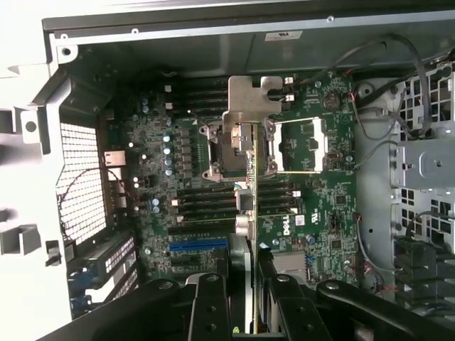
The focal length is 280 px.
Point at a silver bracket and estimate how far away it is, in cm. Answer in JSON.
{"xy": [425, 161], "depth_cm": 27.4}
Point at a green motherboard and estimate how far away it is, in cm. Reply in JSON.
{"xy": [166, 123], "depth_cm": 34.1}
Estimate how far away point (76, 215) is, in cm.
25.8
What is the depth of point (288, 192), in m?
0.351
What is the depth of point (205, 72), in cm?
33.3
